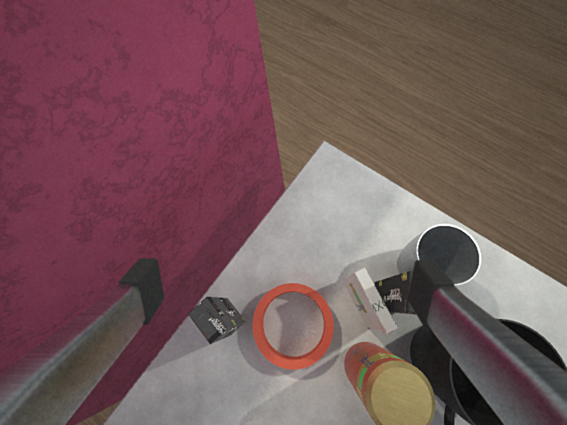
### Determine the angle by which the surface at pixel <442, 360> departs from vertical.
about 1°

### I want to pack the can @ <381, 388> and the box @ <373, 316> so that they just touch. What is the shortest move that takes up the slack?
about 17 mm

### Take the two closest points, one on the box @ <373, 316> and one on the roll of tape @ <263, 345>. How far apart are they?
about 32 mm

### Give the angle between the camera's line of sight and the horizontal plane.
about 72°

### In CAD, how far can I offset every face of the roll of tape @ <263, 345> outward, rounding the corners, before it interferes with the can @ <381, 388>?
about 24 mm

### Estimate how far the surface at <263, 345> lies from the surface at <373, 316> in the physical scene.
about 133 mm

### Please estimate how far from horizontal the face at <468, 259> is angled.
about 89°

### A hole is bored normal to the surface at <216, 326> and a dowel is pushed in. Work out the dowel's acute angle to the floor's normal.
about 0°

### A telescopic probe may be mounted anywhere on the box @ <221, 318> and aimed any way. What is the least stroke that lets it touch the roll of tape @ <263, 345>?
about 12 mm

